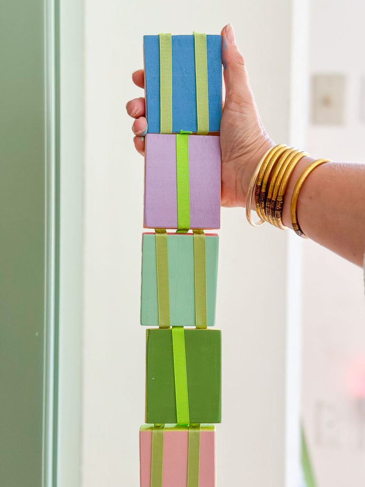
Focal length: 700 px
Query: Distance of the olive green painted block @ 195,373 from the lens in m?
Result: Around 0.631 m.
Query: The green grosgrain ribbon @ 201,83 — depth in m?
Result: It's 0.635 m away.
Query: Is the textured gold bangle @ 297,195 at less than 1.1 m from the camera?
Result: Yes.
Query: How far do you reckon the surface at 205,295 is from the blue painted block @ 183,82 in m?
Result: Just about 0.194 m.
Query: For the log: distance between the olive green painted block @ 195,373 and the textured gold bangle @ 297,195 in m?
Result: My estimate is 0.184 m.
